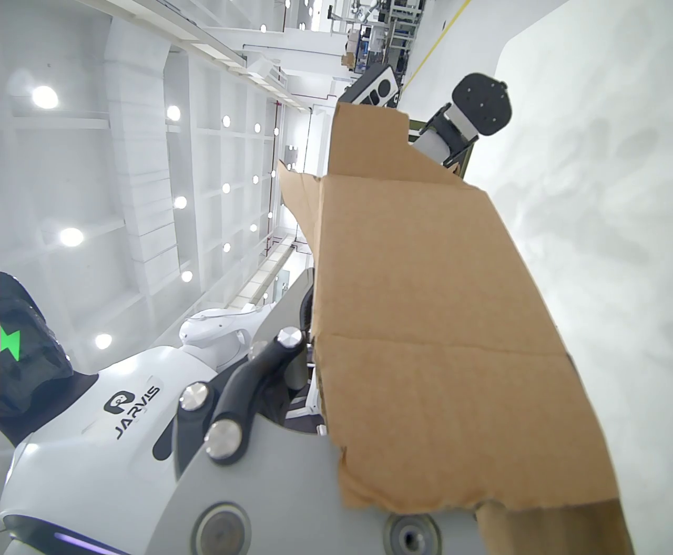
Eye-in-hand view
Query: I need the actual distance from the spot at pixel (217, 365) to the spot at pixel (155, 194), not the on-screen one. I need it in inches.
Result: 207.2 inches
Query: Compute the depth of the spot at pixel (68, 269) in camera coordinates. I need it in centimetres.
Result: 360.5 centimetres
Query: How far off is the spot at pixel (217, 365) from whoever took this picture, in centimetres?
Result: 51.3 centimetres
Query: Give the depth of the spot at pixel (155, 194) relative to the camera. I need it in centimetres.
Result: 455.7 centimetres
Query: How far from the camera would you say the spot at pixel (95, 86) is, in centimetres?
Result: 328.1 centimetres
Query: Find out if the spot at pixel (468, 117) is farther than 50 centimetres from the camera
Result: nope
